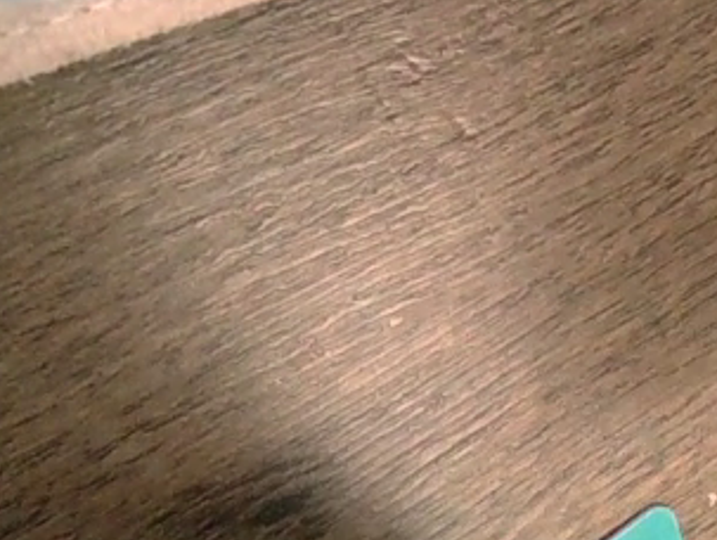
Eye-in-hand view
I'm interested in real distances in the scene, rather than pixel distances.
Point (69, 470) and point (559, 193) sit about 2.0 inches from each other.
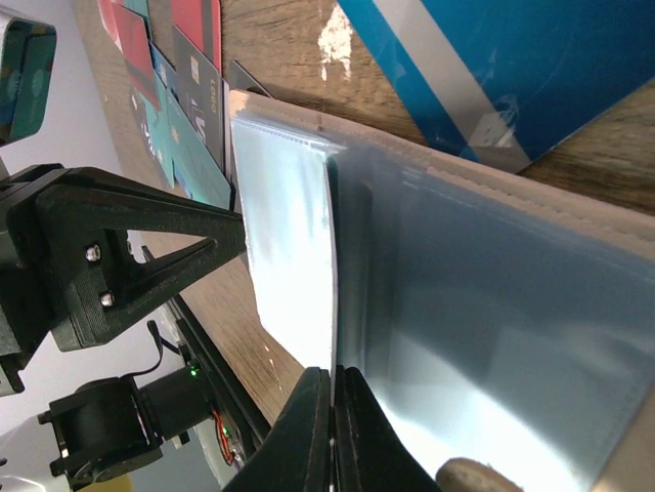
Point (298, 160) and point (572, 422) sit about 3.6 inches from each other.
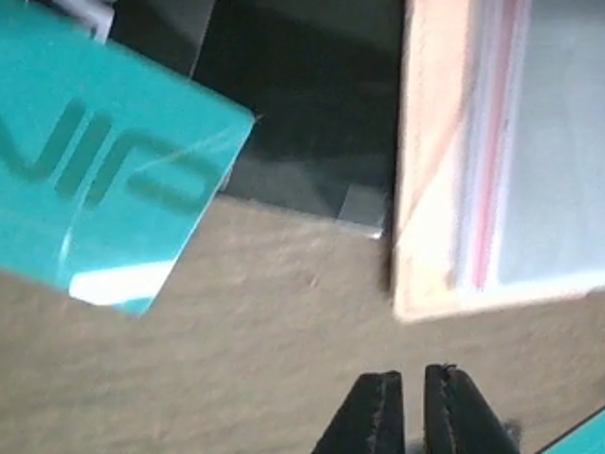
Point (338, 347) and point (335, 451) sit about 4.8 inches from each other.
